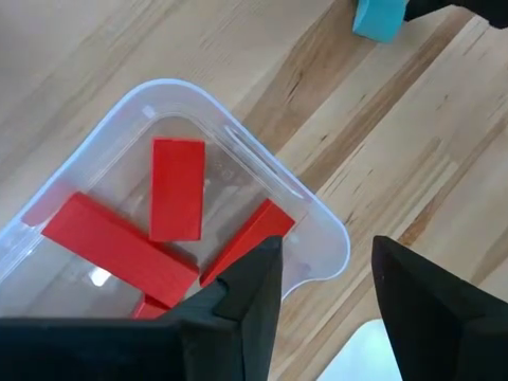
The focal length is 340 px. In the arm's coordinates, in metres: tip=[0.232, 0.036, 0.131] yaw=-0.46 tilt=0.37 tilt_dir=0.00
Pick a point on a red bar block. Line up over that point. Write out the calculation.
Red bar block: pixel (84, 228)
Where the gripper would land: (251, 185)
Offset right in the picture ≈ -0.102 m
Offset up in the picture ≈ -0.017 m
Picture right, in the arm's axes = (cos(yaw), sin(yaw)) = (cos(-0.46), sin(-0.46)) = (0.896, -0.444)
Picture up, in the arm's axes = (-sin(yaw), cos(yaw)) = (0.444, 0.896)
Move = offset right × picture right + offset up × picture up = -0.102 × (0.896, -0.444) + (-0.017) × (0.444, 0.896) = (-0.099, 0.030) m
New position = tip + move = (0.232, 0.036) + (-0.099, 0.030) = (0.133, 0.066) m
Length of the move = √((-0.099)² + 0.030²) = 0.103 m
Lined up already (within 0.02 m)? 0.103 ≥ 0.02, so no
